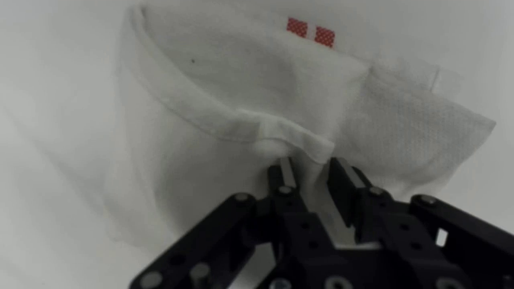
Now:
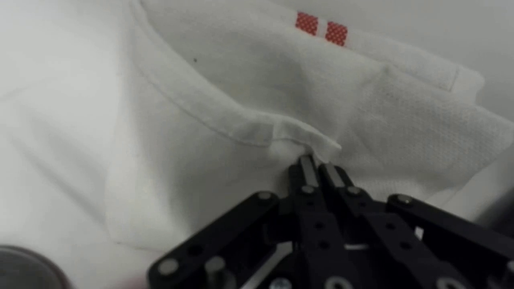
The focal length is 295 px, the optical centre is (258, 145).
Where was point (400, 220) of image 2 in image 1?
on the gripper
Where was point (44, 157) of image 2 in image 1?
out of view
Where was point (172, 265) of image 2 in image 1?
on the gripper
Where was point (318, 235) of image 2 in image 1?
on the gripper
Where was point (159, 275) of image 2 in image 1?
on the gripper
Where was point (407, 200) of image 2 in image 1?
on the gripper
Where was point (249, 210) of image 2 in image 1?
on the gripper
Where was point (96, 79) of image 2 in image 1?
out of view
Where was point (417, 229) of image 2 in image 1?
on the gripper
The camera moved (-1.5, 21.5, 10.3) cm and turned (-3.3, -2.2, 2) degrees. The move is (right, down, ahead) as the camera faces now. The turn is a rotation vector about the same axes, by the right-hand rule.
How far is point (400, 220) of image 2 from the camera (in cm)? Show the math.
In image 1: it moves with the camera, so can't triangulate
Depth ~ 10.2 cm
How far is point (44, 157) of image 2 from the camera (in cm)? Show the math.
In image 1: out of view, so can't triangulate
Depth ~ 17.0 cm
